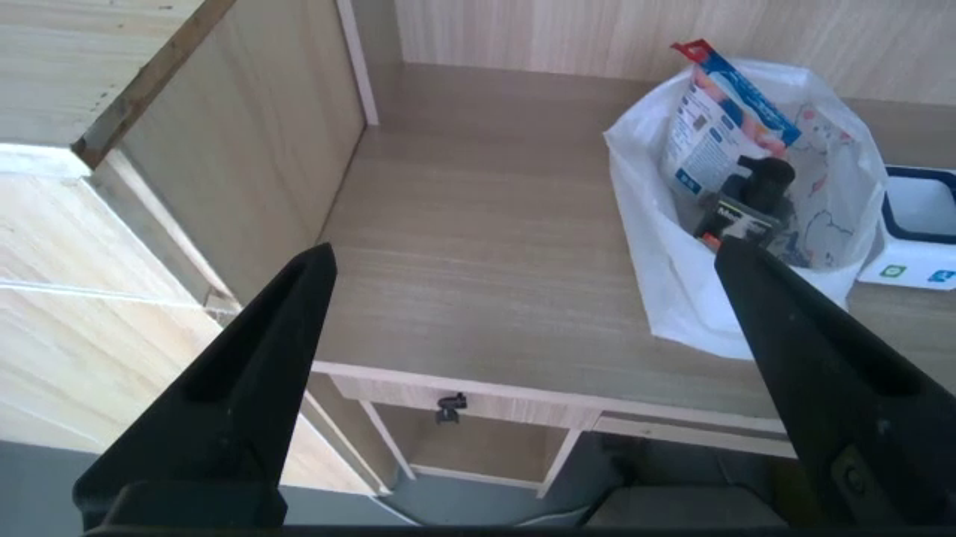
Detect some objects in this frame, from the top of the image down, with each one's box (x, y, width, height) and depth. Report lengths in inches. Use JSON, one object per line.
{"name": "wooden cabinet", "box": [0, 0, 956, 494], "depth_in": 11.6}
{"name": "blue and white packet", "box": [659, 40, 142, 163], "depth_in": 19.3}
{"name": "white plastic bag", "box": [605, 60, 282, 299], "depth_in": 17.8}
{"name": "black bottle", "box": [695, 157, 100, 94], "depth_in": 17.0}
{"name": "white box", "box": [857, 167, 99, 124], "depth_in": 18.2}

